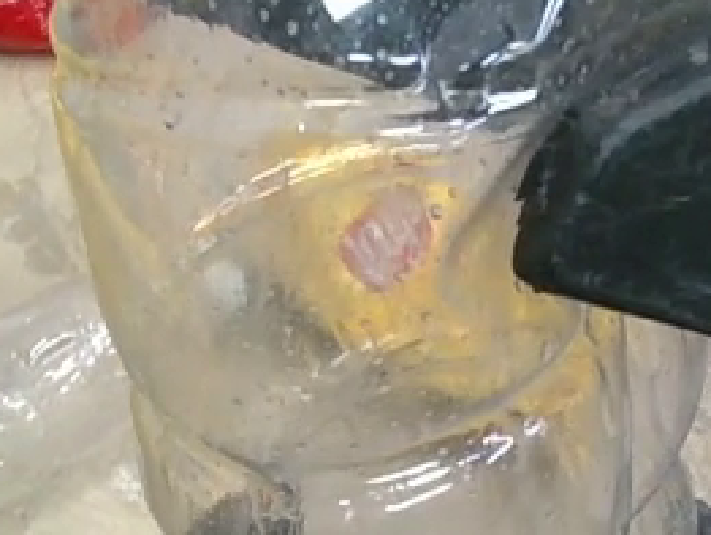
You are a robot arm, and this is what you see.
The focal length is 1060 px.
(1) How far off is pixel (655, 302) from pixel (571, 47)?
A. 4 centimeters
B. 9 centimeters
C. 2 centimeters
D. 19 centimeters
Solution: C.
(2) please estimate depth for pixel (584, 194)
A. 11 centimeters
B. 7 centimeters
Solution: B.
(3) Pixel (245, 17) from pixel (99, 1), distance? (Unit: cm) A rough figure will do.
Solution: 1 centimeter
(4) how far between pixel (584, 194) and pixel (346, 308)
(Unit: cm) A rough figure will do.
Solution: 2 centimeters
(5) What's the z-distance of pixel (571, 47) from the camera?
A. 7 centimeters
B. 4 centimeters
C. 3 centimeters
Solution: A.
